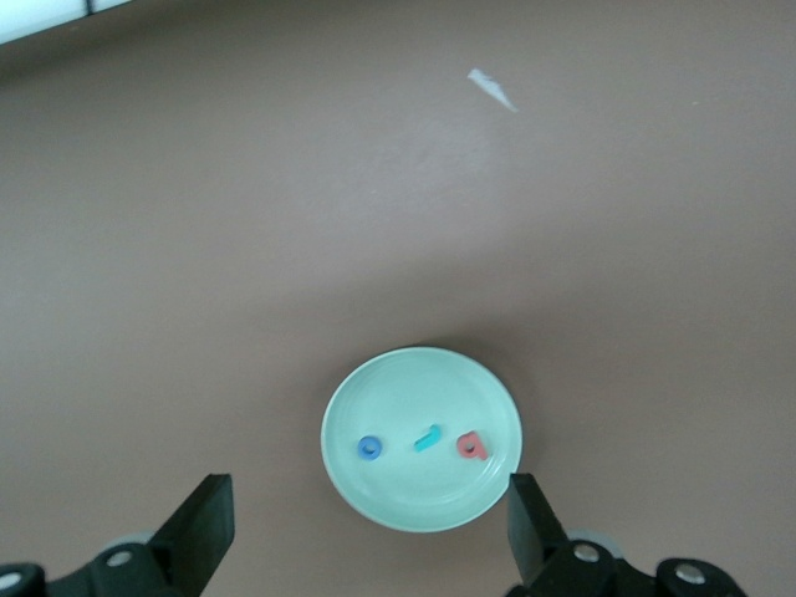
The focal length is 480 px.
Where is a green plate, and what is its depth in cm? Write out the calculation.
Location: (421, 432)
Edge pixels: (321, 439), (521, 439)
Size in pixels = 521 - 321 = 200 px
Physical size ≈ 19.8 cm
Depth = focal length * physical size / size in pixels = 480 * 19.8 / 200 = 47.5 cm
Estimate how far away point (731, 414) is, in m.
0.48
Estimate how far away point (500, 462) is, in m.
0.49
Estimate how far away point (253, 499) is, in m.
0.52
